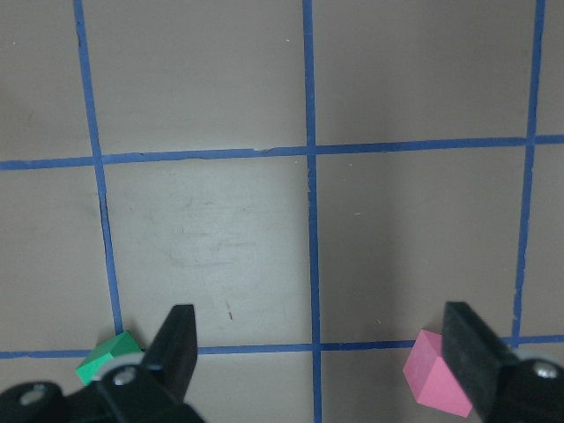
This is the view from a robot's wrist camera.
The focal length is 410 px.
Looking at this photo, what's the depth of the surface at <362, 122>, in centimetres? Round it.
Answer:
approx. 45 cm
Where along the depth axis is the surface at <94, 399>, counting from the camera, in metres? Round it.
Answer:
approx. 0.09 m
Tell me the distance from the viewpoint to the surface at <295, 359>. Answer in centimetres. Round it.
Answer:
approx. 50 cm
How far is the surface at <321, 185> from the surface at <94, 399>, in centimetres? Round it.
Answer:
approx. 39 cm
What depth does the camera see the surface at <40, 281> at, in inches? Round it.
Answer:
approx. 19 in
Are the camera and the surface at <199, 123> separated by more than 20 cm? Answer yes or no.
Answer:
yes
